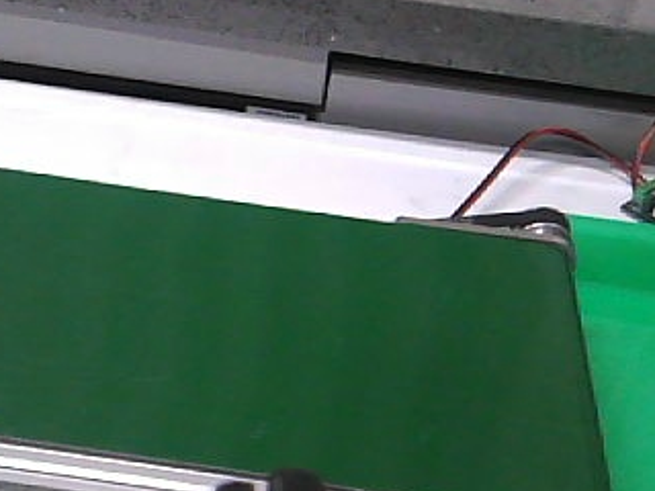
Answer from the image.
Estimate the camera's range to pixel (627,406).

0.455 m

Depth of pixel (633,181) from the viewer?

0.565 m

Pixel (590,168) — depth?

0.579 m

Does the camera see pixel (635,262) from a shorter distance than pixel (600,451)? Return a boolean.

false

Distance of pixel (394,322) from camera < 0.2 m? Return a boolean.

false

How much distance lies between pixel (565,414) and pixel (635,262), point to point?

0.161 m

distance from pixel (627,406) to pixel (394,322)?

0.131 m

